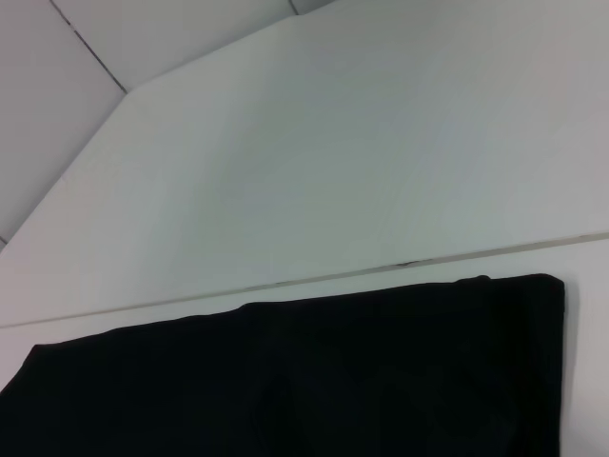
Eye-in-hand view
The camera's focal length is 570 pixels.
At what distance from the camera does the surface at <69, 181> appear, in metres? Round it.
0.94 metres
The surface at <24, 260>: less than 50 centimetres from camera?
No
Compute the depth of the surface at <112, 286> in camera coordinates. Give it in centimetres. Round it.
62 centimetres
